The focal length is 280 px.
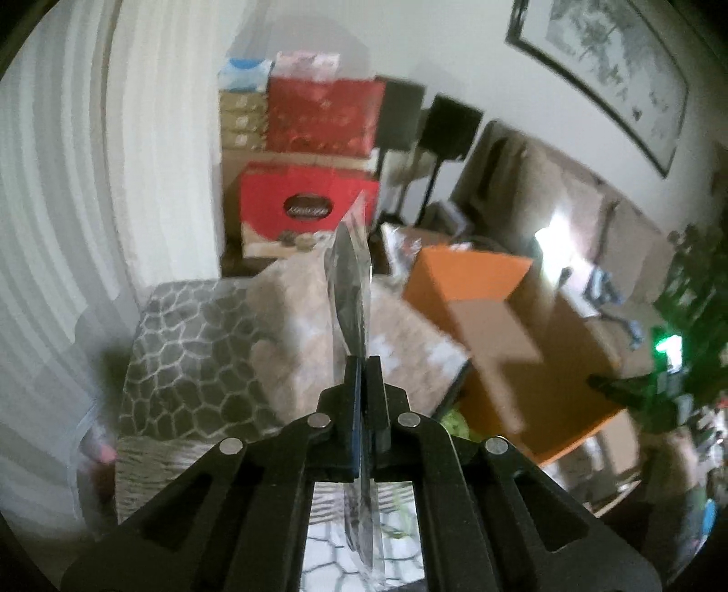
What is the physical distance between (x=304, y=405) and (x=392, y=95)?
75.1cm

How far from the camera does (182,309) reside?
0.323 m

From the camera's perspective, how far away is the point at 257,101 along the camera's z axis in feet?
1.720

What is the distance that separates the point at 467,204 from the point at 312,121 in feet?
2.452

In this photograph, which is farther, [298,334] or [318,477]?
[298,334]

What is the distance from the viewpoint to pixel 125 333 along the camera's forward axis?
1.146 ft

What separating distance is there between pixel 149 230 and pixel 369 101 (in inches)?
21.65

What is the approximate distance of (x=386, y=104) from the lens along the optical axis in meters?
0.634

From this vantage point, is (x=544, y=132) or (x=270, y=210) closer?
(x=270, y=210)

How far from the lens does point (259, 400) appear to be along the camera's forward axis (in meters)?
0.265

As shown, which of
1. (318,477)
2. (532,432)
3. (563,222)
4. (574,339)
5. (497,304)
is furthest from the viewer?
(563,222)

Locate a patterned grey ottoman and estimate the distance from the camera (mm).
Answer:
[191,355], 281 mm

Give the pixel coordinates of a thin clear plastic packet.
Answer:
(349, 283)

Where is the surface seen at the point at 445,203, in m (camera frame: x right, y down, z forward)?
(0.361, -0.388, 1.127)

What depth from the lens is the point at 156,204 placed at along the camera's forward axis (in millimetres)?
335

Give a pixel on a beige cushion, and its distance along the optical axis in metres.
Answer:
(296, 328), 0.228 metres

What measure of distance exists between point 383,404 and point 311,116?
677 mm

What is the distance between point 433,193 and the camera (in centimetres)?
115.5

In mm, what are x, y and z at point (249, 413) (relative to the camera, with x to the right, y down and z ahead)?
(-113, 121, 251)

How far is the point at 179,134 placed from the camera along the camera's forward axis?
321mm
